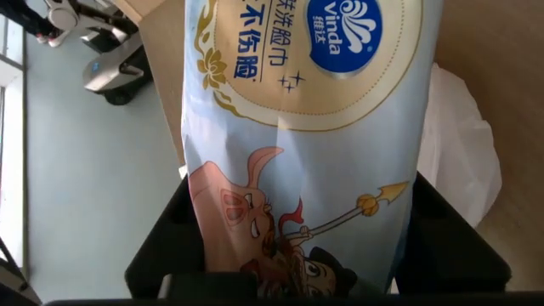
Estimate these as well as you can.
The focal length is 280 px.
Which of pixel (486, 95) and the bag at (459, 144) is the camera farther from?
pixel (486, 95)
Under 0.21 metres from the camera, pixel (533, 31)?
no
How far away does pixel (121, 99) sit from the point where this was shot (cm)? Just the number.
151.5
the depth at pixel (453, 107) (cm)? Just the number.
26.1
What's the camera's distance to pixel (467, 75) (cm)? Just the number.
31.0
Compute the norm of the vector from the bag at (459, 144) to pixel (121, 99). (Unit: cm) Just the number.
163.2
